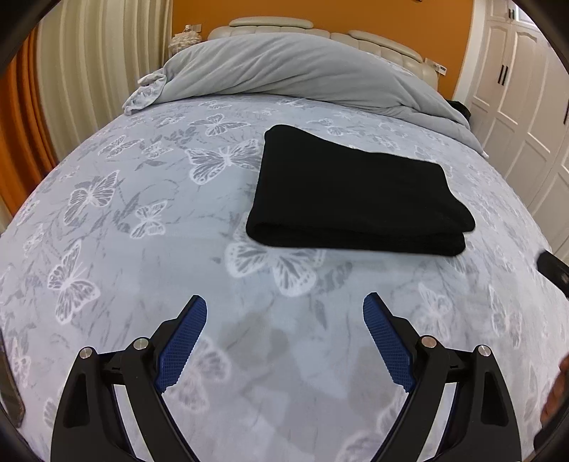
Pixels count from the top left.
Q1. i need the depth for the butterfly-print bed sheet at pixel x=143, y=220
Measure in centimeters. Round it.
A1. 24 cm.

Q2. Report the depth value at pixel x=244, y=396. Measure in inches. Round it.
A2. 5 in.

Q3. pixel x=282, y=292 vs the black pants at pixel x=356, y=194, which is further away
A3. The black pants at pixel x=356, y=194.

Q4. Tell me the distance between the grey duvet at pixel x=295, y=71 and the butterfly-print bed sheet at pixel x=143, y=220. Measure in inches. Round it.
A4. 27 in.

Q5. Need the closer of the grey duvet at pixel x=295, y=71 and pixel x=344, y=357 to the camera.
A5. Pixel x=344, y=357.

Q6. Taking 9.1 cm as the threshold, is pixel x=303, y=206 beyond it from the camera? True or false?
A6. True.

